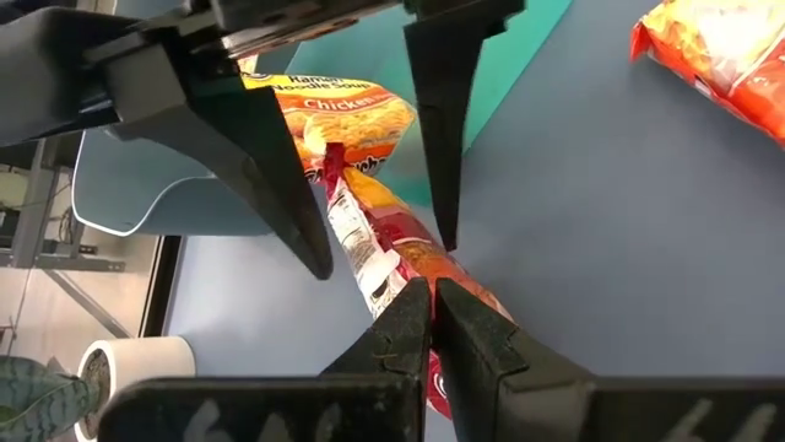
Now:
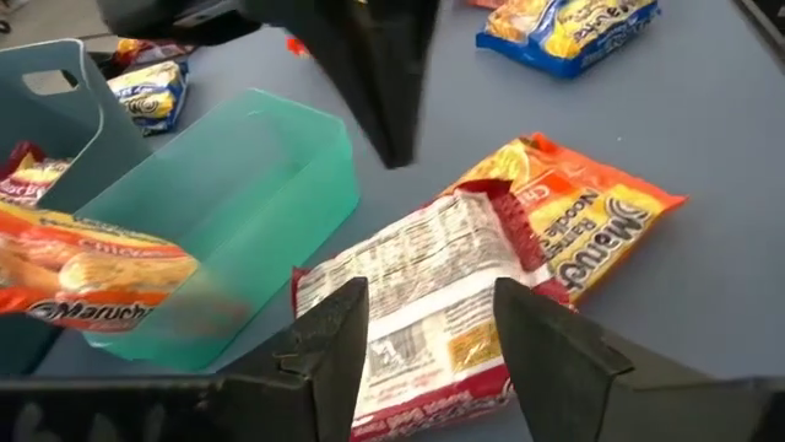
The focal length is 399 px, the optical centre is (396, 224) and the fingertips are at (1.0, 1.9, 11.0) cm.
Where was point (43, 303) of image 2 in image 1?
[307, 172]
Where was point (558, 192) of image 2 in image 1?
out of view
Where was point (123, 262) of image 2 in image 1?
[344, 117]
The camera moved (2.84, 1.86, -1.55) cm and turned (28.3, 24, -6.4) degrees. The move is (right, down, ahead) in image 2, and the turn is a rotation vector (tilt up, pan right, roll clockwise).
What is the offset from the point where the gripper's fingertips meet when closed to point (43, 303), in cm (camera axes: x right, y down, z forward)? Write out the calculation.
Match in image 1: (307, 172)
Lens distortion: small
Without the rotation = (307, 172) rotated by (-28.3, -24, 6.4) degrees = (80, 366)
Shift in y = 366 − 303 = 63 px
Pixels from centre = 366 − 224 = 142 px
Depth = (focal length × move down − pixels from centre × move ahead) ÷ shift = (399 × 1.86 − 142 × (-1.55)) ÷ 63 = (742.14 − (-220.1)) ÷ 63 = 962.24 ÷ 63 = 15.3 cm
Right of the camera ≈ -13.7 cm
Down from the camera ≈ 3.1 cm
From the fingertips = (right, down, depth) − fingertips = (-13.7, 3.1, 15.3) − (1.0, 1.9, 11.0) = (-14.7, 1.2, 4.3) cm
Would closing now pinch that exact spot? no
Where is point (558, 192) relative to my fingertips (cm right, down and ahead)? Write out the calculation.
Match in image 1: out of view, so can't triangulate
Estimated depth ≈ 23.3 cm
Right of the camera = (x − centre x) × depth ÷ focal length = (558 − 396) × 23.3 ÷ 399 = 9.5 cm
Down from the camera = (y − centre y) × depth ÷ focal length = (192 − 224) × 23.3 ÷ 399 = -1.9 cm
From the fingertips = (right, down, depth) − fingertips = (9.5, -1.9, 23.3) − (1.0, 1.9, 11.0) = (8.5, -3.8, 12.3) cm
Would closing now pinch that exact spot? no
